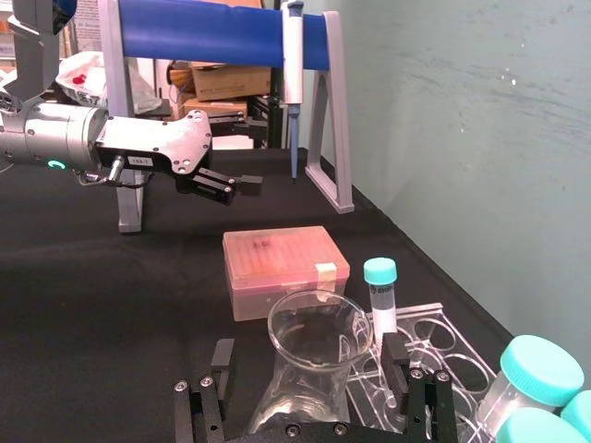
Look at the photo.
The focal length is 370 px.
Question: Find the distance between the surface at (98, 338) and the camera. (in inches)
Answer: about 12.7 in

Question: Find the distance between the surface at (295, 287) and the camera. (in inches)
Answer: about 13.9 in

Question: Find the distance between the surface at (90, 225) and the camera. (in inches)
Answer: about 18.8 in

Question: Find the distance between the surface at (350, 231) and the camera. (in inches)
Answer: about 20.7 in

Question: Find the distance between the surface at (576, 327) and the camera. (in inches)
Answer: about 22.9 in

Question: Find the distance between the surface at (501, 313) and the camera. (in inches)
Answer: about 28.2 in

